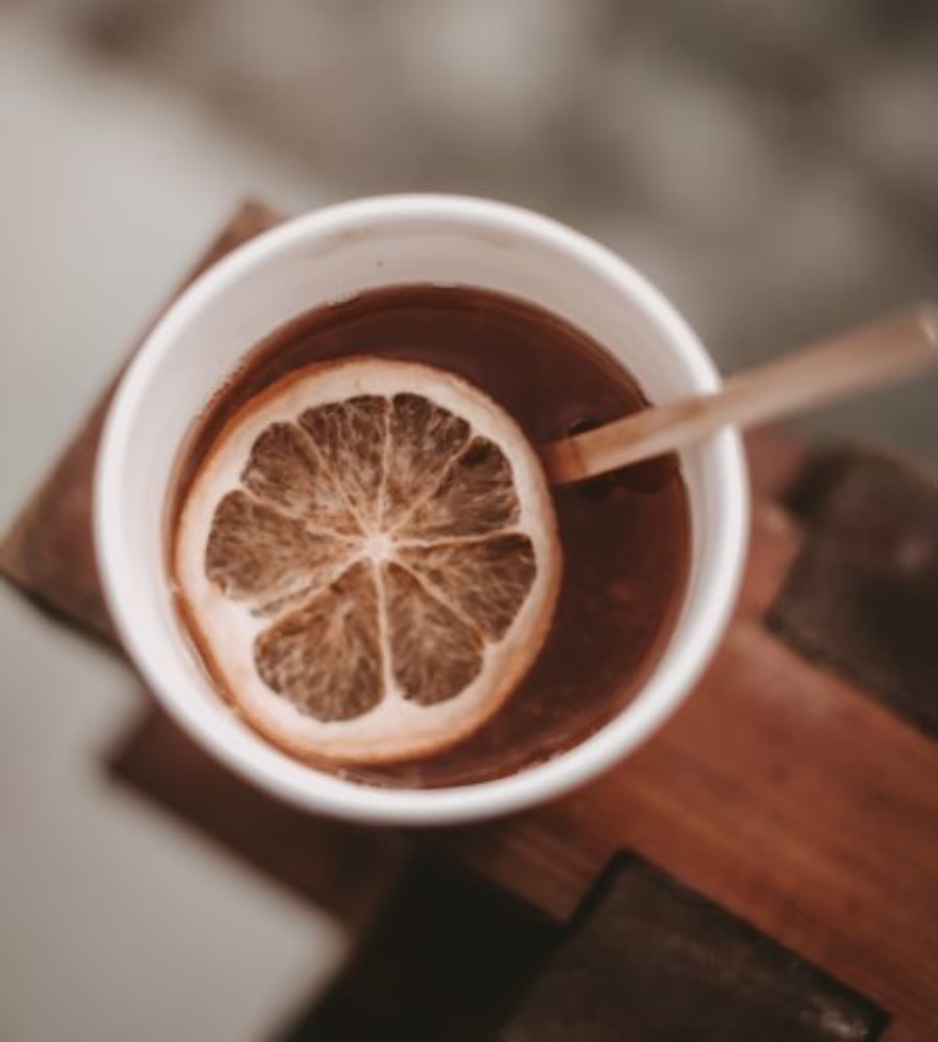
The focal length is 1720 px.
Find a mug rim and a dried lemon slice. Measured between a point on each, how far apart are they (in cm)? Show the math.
Mug rim: at (532, 776), depth ≈ 21.3 cm
Dried lemon slice: at (369, 559), depth ≈ 24.8 cm
Difference in the image plane ≈ 3.4 cm
Depth difference = 24.8 − 21.3 = 3.5 cm
Distance = √(difference in the image plane² + depth difference²) = √(3.4² + 3.5²) = 4.9 cm
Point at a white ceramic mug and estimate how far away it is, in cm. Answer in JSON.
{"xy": [332, 278], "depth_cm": 24.0}
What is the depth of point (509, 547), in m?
0.255
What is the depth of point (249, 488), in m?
0.249
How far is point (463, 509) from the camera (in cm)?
25.4
